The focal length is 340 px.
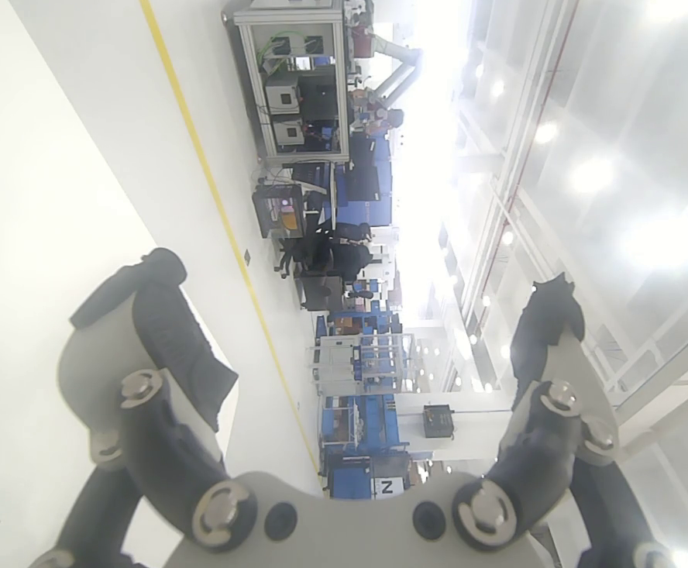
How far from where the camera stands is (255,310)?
10.299ft

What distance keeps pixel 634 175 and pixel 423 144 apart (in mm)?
3127

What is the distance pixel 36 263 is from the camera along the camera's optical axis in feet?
1.258

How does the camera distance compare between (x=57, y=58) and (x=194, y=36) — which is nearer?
(x=57, y=58)

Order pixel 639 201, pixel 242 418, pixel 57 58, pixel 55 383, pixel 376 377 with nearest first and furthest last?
1. pixel 55 383
2. pixel 57 58
3. pixel 242 418
4. pixel 639 201
5. pixel 376 377

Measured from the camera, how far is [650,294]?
3549mm

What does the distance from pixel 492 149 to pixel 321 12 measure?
416.5 centimetres

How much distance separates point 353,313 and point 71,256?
572.8 centimetres

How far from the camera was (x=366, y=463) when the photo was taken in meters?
5.925

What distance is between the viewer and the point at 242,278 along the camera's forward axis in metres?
2.859

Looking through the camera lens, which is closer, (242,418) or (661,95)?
(242,418)

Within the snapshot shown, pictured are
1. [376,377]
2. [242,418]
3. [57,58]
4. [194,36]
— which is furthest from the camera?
[376,377]

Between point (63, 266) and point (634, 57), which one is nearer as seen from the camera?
point (63, 266)

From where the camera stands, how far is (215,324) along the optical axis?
2380 millimetres

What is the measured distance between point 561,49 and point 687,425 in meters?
4.827

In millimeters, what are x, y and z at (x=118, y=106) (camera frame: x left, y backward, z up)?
(973, -1548, 776)

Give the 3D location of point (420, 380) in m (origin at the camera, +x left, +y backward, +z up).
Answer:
(-1.512, -6.634, -1.843)

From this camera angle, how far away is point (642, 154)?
3.338 meters

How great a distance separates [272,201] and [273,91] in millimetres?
926

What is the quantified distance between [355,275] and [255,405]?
2244mm

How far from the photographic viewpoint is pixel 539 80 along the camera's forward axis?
4464 mm

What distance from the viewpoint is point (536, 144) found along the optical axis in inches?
194.31

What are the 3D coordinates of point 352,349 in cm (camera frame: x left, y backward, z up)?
(-17.2, -591.0, -109.8)
